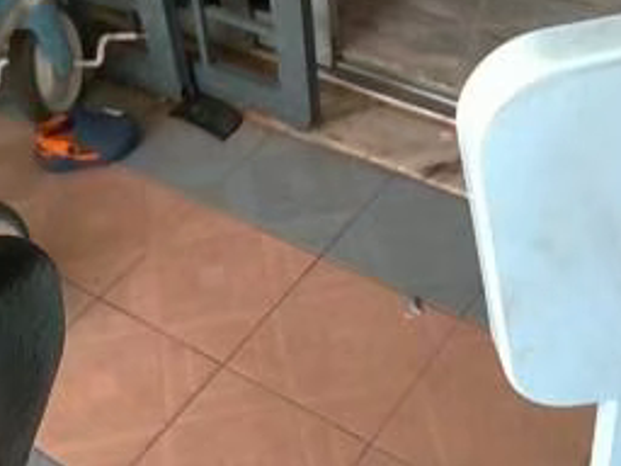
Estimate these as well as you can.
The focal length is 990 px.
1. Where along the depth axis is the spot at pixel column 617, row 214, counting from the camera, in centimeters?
41
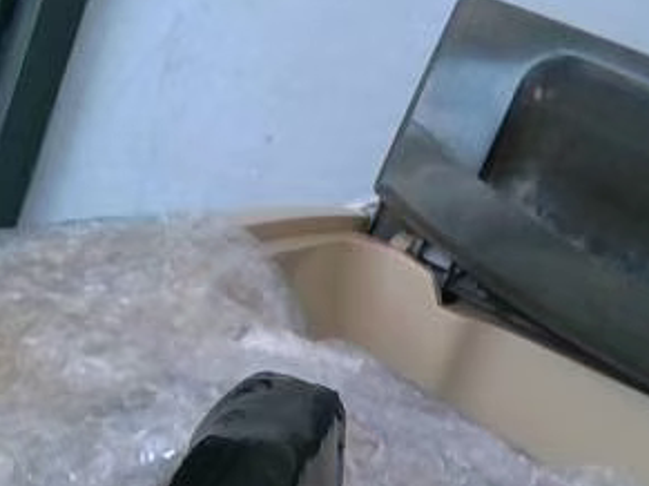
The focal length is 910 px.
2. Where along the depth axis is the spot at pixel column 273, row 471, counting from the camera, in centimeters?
7
